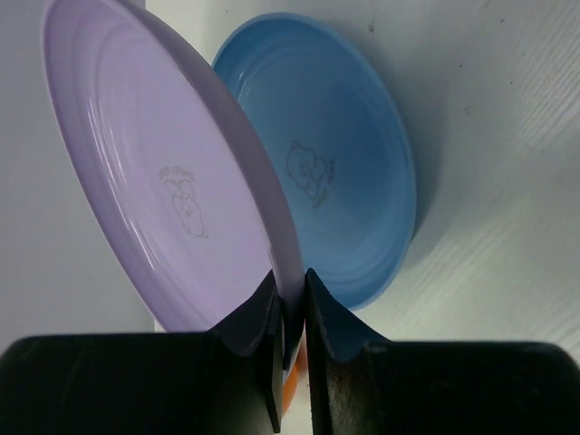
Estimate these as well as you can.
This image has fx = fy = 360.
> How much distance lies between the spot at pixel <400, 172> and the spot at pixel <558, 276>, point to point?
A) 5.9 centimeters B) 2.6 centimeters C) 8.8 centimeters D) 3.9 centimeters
C)
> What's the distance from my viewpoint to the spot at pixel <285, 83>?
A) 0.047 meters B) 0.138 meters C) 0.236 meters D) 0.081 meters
C)
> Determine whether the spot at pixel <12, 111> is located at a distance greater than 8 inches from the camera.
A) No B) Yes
B)
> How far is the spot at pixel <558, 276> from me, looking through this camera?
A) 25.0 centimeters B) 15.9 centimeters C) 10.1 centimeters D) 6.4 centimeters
B)
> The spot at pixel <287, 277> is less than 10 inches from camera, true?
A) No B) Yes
B)
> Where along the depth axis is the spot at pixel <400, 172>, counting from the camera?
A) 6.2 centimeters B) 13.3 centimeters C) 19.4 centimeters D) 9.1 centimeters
C)
